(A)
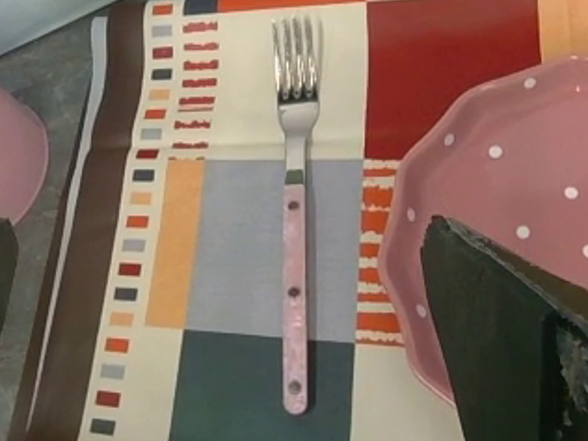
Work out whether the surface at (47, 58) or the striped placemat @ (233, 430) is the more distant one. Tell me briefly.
My answer is the surface at (47, 58).
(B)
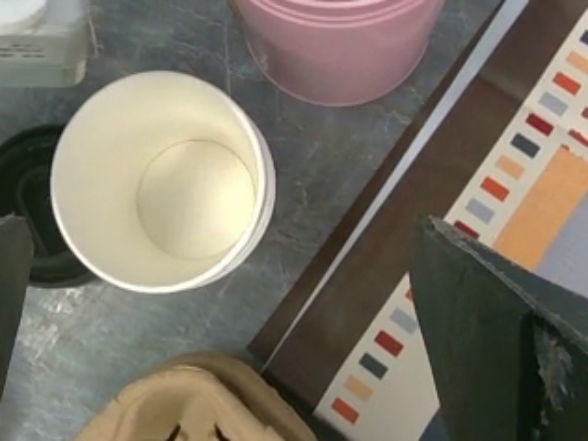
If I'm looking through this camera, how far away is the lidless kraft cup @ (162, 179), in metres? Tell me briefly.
It's roughly 0.372 meters from the lens.
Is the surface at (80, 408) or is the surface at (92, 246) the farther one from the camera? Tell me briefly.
The surface at (80, 408) is further away.
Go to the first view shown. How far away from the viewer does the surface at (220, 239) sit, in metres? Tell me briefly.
Maybe 0.406 meters.
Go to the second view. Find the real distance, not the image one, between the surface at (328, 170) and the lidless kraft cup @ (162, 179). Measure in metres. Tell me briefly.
Just about 0.092 meters.
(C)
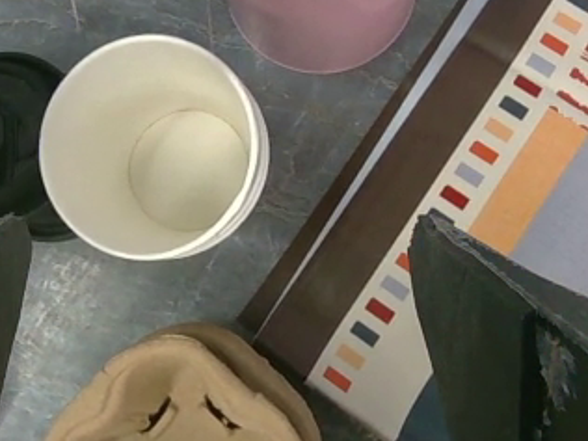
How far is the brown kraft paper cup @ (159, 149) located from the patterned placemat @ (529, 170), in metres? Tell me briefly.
Roughly 0.191 meters.
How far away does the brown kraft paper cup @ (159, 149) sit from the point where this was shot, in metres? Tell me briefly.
Around 0.365 meters.
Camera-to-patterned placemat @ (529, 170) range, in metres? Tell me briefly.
Its depth is about 0.388 meters.
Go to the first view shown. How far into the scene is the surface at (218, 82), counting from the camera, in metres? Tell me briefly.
0.439 meters, roughly.
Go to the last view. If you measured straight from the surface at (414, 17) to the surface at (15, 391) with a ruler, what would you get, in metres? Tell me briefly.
approx 0.297 meters
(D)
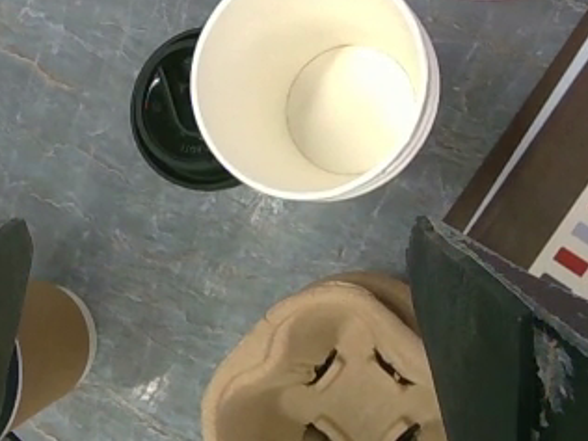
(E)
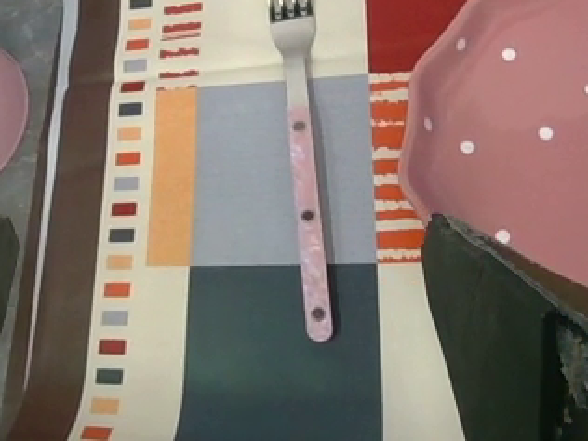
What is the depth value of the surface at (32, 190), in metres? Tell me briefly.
0.395 meters.
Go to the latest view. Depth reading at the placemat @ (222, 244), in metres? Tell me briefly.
The placemat @ (222, 244) sits about 0.365 meters away.
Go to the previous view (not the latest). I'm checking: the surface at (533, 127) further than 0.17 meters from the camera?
yes
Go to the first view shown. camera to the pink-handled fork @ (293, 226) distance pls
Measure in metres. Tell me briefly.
About 0.389 meters from the camera.
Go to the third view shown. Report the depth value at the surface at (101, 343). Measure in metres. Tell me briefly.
It's roughly 0.393 meters from the lens.
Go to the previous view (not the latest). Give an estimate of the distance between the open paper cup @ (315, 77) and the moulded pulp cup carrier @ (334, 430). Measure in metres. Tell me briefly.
About 0.161 meters.
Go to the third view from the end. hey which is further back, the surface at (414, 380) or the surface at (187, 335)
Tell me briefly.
That's the surface at (414, 380).
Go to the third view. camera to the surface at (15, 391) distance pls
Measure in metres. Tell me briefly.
About 0.394 meters.
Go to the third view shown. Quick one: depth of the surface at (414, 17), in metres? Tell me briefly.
Its depth is about 0.396 meters.
